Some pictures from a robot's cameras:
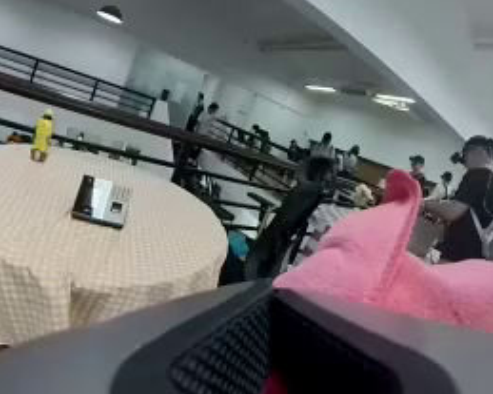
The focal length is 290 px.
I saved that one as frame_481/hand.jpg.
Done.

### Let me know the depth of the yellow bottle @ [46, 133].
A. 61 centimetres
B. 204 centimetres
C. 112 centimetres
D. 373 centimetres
C. 112 centimetres

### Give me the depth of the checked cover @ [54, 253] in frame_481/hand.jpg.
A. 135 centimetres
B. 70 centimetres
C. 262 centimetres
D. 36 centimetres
B. 70 centimetres

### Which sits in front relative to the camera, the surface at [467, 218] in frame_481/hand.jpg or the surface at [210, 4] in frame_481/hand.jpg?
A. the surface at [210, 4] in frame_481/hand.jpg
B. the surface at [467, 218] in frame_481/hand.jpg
B. the surface at [467, 218] in frame_481/hand.jpg

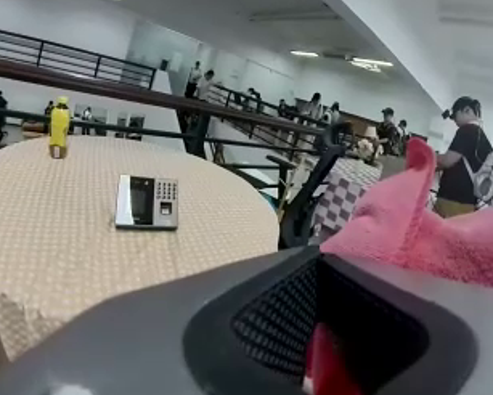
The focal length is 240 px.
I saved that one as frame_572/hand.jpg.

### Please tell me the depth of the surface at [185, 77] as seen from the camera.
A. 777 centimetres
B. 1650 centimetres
A. 777 centimetres

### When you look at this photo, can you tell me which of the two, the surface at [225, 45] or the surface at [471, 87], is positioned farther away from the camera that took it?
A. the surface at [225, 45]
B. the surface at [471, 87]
A. the surface at [225, 45]

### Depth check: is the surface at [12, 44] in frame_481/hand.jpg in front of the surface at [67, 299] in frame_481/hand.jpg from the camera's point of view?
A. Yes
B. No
B. No

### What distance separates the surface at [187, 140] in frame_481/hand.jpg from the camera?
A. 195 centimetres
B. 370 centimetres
A. 195 centimetres

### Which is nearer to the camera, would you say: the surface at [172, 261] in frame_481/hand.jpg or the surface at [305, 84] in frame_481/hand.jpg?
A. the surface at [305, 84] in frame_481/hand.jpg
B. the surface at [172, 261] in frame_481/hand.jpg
B. the surface at [172, 261] in frame_481/hand.jpg

